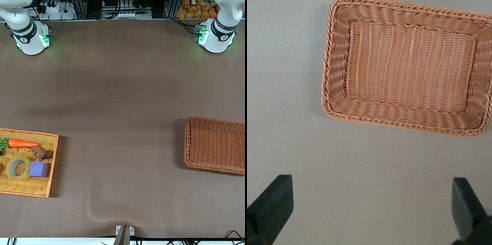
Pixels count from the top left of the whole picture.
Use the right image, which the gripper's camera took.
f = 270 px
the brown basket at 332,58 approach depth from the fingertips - 0.39 metres
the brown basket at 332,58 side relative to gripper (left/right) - left
